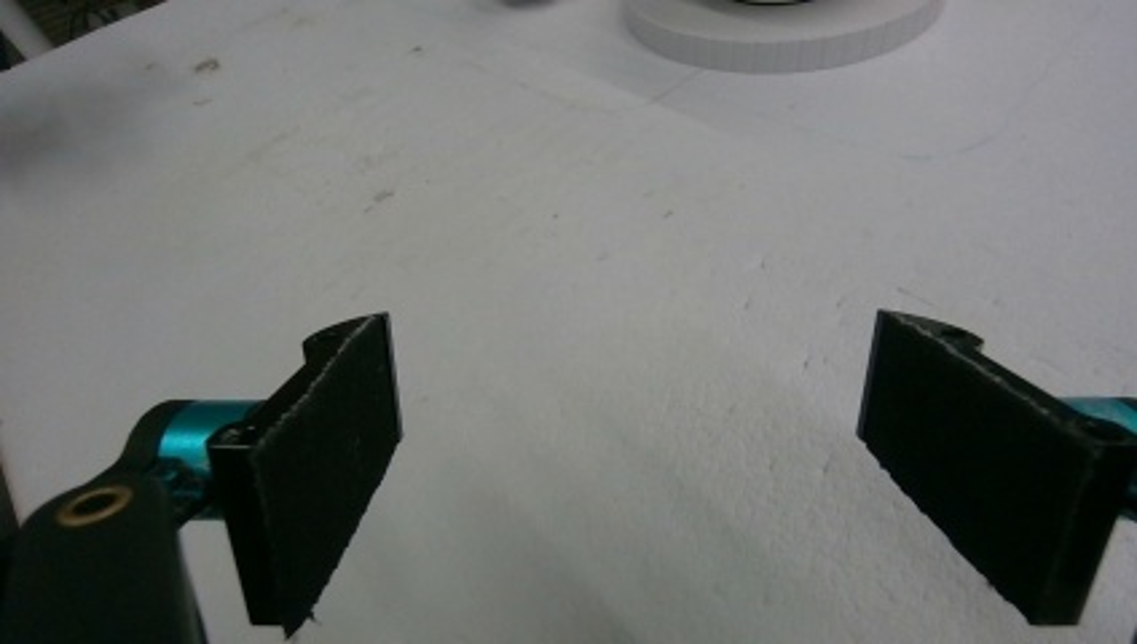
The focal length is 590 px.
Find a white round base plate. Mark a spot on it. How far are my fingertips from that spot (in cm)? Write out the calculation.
Where the fingertips would meet: pixel (613, 355), depth ≈ 11.2 cm
White round base plate: pixel (717, 33), depth ≈ 28.1 cm
Forward = object depth − fingertip depth = 28.1 − 11.2 = 16.9 cm
Right of the fingertips ≈ 6.4 cm
Down from the fingertips ≈ -14.6 cm
Total distance = √(forward² + right² + down²) = √(16.9² + 6.4² + (-14.6)²) = 23.2 cm
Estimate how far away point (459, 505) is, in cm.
15.9
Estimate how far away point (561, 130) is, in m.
0.271
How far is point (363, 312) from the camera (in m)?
0.210
